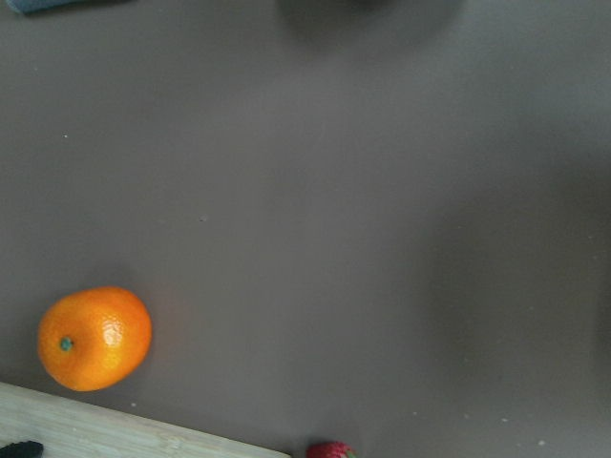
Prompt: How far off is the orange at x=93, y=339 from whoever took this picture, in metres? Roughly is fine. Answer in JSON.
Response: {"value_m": 0.29}

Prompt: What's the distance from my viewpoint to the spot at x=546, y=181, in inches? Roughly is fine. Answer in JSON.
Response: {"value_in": 11}

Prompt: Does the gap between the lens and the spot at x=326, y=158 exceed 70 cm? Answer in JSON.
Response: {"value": false}

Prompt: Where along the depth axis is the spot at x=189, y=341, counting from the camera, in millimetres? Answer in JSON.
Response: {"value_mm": 334}

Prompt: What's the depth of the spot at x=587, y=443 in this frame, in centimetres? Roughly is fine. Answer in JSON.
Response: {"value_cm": 27}

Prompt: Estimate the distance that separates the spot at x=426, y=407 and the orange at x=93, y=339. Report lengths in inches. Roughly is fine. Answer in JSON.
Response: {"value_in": 9}

